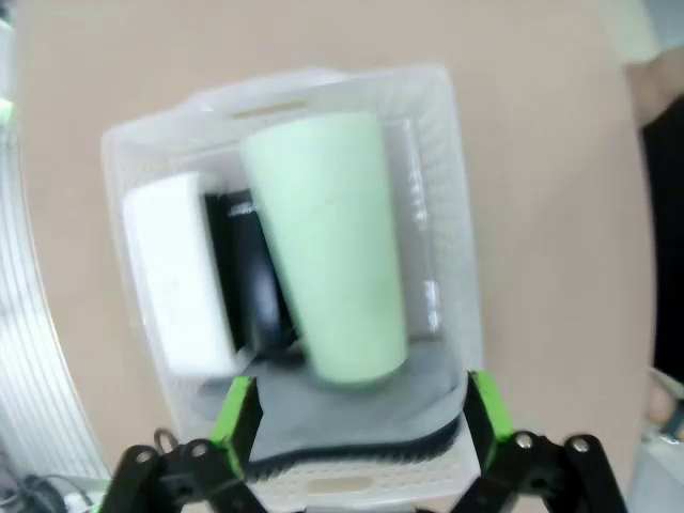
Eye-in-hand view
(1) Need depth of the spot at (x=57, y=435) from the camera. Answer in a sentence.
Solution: I'd estimate 19.5 inches.
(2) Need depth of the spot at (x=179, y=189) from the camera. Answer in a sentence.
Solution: I'd estimate 8.9 inches.
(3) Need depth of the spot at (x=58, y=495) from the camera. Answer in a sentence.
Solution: I'd estimate 19.9 inches.
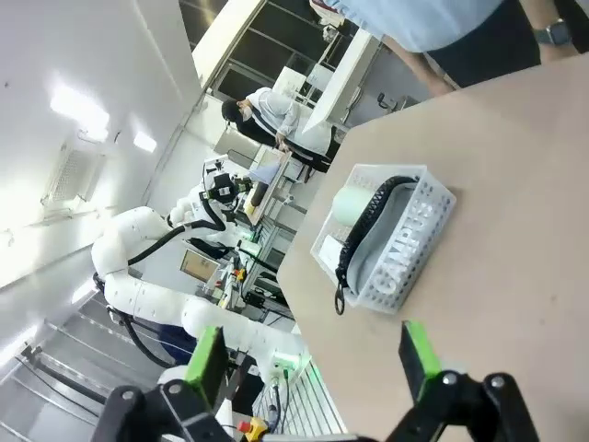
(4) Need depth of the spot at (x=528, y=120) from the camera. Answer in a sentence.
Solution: I'd estimate 13.4 inches.
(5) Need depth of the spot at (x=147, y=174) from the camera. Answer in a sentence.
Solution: I'd estimate 194.8 inches.
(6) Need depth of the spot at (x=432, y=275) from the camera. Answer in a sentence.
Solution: I'd estimate 16.5 inches.
